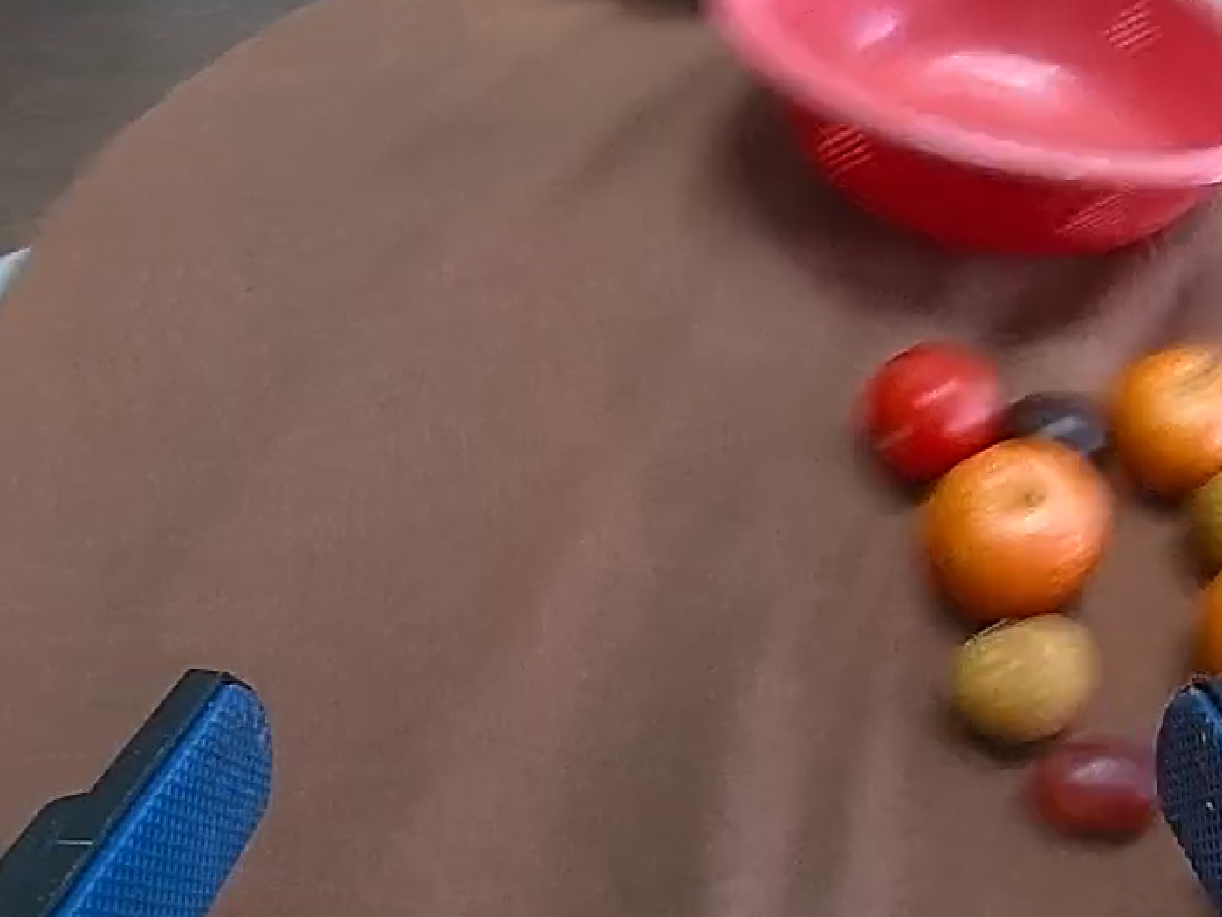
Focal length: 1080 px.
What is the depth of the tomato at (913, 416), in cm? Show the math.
Actual span ≈ 3.2 cm
Edges: (869, 444), (992, 368)
Span in pixels = √((992 − 869)² + (444 − 368)²) = 145 px
Depth = focal length × actual span ÷ span in pixels = 1080 × 3.2 ÷ 145 = 23.8 cm
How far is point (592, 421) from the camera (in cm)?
25.2
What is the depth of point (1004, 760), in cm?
19.3
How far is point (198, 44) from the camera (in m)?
1.53
